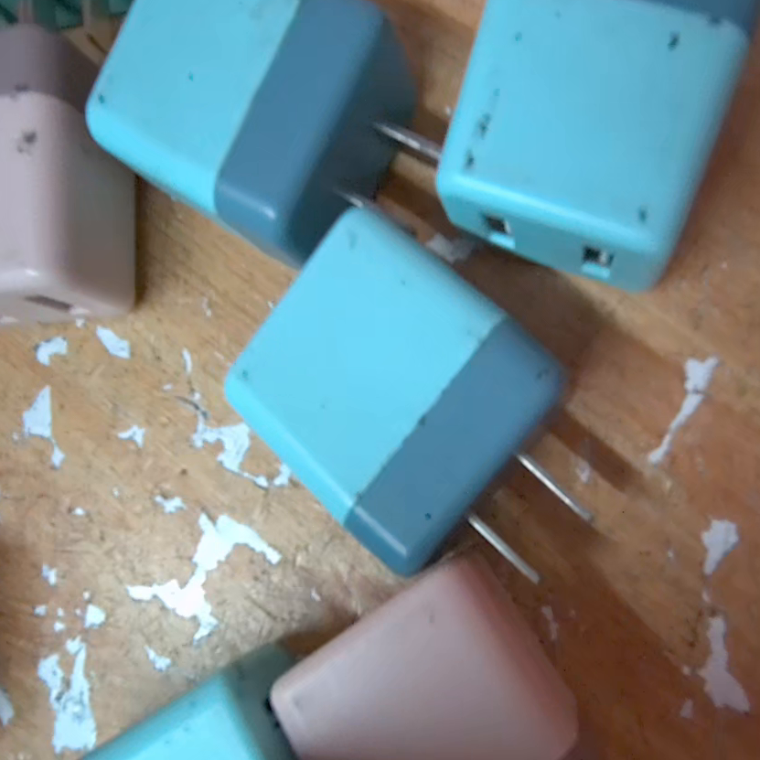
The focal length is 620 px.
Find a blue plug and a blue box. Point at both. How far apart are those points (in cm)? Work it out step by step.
Blue plug: pixel (253, 81), depth: about 10.2 cm
Blue box: pixel (387, 382), depth: about 9.7 cm
Gap in the image plane: about 5.2 cm
Depth gap = 10.2 - 9.7 = 0.5 cm
Straight-line distance = sqrt(gap in the image plane^2 + depth gap^2) = sqrt(5.2^2 + 0.5^2) = 5.2 cm
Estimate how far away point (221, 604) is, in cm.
12.9
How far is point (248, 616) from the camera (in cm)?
12.7
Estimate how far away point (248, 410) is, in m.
0.103
